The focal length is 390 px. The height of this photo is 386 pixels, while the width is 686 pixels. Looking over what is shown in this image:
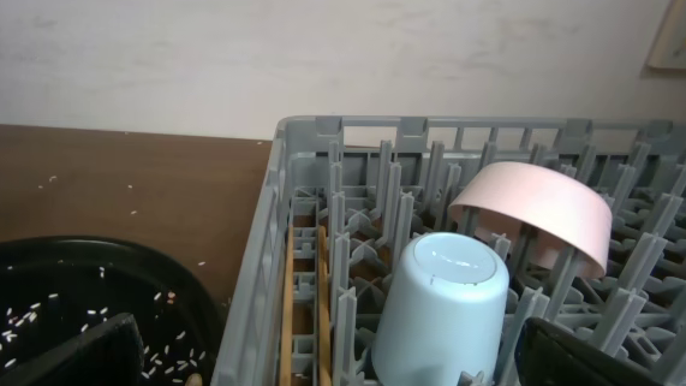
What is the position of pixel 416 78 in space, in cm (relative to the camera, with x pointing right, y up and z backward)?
(10.9, 17.1, -59.0)

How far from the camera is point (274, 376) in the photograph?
0.830ft

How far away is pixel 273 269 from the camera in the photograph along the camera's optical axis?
276 mm

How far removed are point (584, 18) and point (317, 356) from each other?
0.555 metres

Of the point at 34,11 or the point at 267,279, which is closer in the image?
the point at 267,279

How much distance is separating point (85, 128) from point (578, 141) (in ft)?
2.509

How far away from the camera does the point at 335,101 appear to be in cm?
61.5

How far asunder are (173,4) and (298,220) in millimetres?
392

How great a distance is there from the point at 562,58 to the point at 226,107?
20.01 inches

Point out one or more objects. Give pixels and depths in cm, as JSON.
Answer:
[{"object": "cup", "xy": [441, 308], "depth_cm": 20.0}]

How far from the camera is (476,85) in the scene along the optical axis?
587mm

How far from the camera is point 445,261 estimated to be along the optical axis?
8.47 inches

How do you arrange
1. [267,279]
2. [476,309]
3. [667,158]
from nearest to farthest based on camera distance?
1. [476,309]
2. [267,279]
3. [667,158]

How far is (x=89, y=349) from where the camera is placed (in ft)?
0.238

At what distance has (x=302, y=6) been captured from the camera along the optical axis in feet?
1.816

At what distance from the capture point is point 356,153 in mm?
477

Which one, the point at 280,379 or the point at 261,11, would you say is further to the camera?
the point at 261,11

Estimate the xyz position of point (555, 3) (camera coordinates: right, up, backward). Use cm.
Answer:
(28.3, 25.3, -52.9)
